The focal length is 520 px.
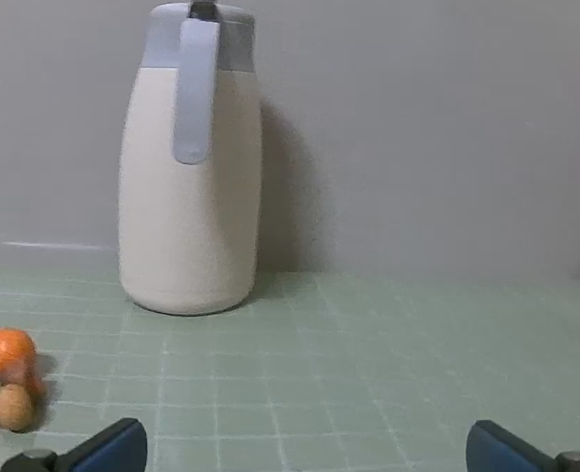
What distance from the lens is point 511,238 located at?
0.606 metres

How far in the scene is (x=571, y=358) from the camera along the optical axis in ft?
1.388

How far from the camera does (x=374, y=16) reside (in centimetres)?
51.6

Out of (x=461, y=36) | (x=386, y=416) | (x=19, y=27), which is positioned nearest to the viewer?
(x=386, y=416)

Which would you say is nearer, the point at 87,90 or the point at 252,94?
the point at 252,94

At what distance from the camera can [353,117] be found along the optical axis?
0.543m

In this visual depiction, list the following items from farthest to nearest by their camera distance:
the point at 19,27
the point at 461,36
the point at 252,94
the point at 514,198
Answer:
the point at 514,198 → the point at 461,36 → the point at 19,27 → the point at 252,94

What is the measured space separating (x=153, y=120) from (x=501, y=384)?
34.7 centimetres

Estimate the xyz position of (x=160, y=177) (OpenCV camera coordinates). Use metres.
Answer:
(-0.103, -0.048, 0.403)

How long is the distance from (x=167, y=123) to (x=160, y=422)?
8.80 inches

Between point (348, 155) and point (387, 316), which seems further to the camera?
point (348, 155)

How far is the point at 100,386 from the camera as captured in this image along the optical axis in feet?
1.073

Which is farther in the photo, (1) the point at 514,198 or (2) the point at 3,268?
(1) the point at 514,198

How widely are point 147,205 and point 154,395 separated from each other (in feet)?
0.525

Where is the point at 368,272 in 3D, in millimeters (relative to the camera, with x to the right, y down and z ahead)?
(90, 41, 588)

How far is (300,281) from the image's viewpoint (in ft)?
1.754

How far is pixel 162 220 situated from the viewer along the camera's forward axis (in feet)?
1.354

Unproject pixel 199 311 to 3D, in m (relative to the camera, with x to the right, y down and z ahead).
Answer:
(-0.079, 0.064, 0.438)

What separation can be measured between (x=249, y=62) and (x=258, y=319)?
0.726 ft

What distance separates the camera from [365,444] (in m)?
0.298

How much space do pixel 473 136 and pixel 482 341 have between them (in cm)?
24.7

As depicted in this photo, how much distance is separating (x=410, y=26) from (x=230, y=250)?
315mm

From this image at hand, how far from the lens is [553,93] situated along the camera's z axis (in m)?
0.562
